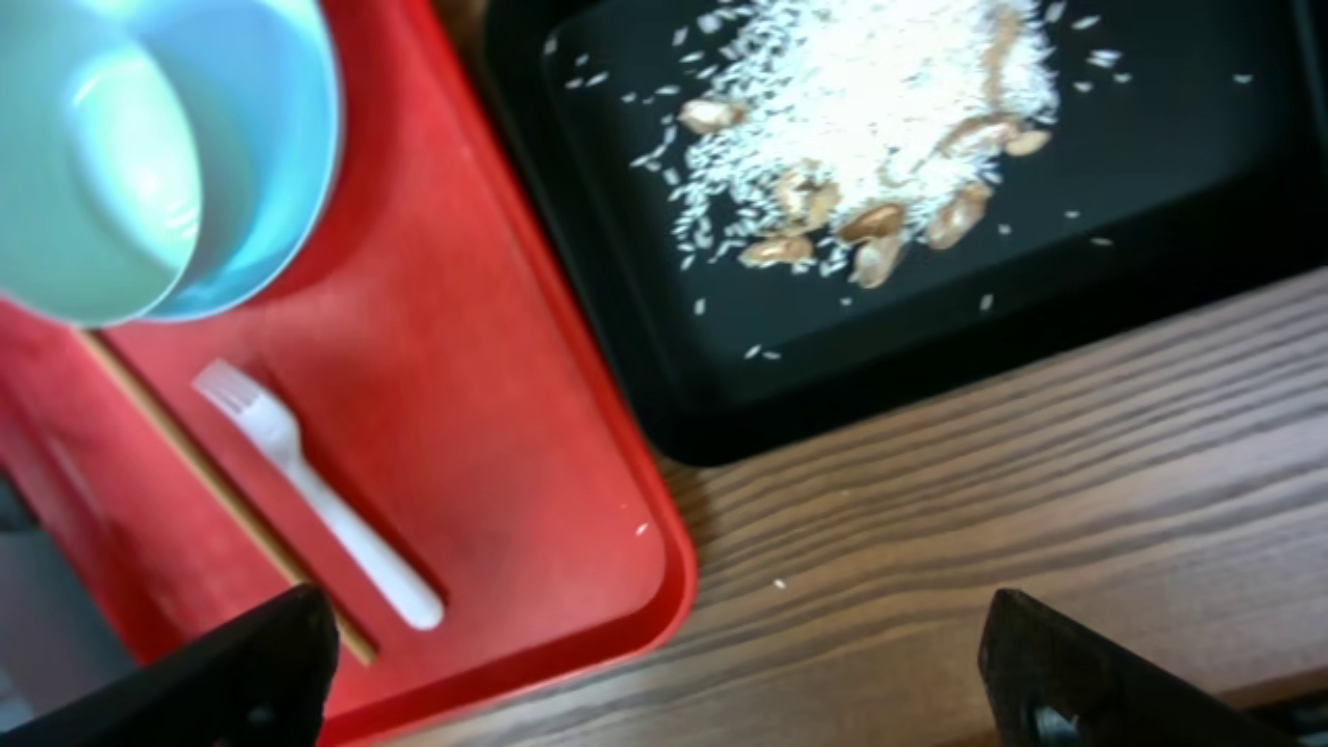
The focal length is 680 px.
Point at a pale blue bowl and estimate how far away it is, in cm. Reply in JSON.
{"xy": [241, 50], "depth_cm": 27.0}
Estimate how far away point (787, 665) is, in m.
0.315
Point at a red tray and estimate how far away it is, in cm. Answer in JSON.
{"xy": [411, 339], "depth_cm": 29.9}
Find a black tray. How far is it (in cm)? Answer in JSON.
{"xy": [1183, 156], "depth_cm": 23.9}
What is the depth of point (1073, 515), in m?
0.279
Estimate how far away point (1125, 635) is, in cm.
28.9
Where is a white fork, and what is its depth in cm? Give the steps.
Location: (256, 411)
Endpoints: (212, 366), (441, 620)
Size in pixels = sqrt((441 - 212)^2 + (620 - 366)^2) = 342 px
Physical size: about 16.3 cm
Depth = focal length * physical size / size in pixels = 680 * 16.3 / 342 = 32.4 cm
